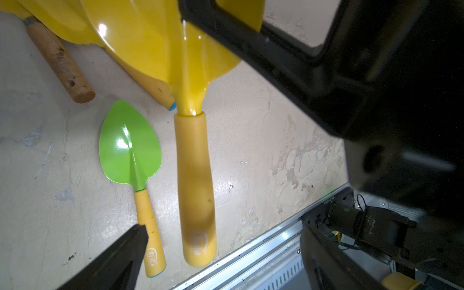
Give me the side offset to the green shovel, measured from the fingertips.
=> 4.8 inches left, approximately.
The yellow handle at (153, 259) right of the gripper?
=> No
how far from the wooden handle at (68, 73) are the gripper tips right now
=> The fingertips are 8.3 inches from the wooden handle at (68, 73).
How much higher or lower than the tool line is the yellow handle at (153, 259), as seen by the wrist camera?
=> The yellow handle at (153, 259) is 5.0 inches down.
